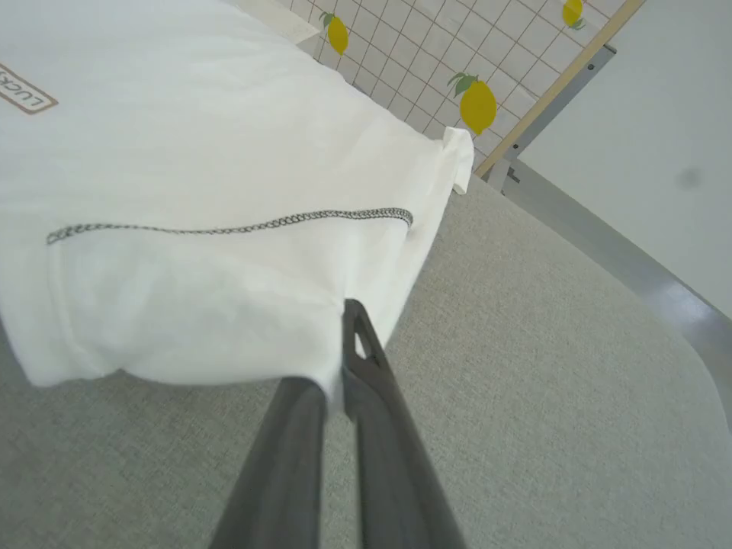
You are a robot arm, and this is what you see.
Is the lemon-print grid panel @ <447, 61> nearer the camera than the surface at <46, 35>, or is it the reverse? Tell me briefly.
the surface at <46, 35>
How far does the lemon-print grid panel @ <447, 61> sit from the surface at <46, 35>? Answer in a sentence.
It comes to 71.3 centimeters.
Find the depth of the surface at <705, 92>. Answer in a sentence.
It's 75.6 centimeters away.
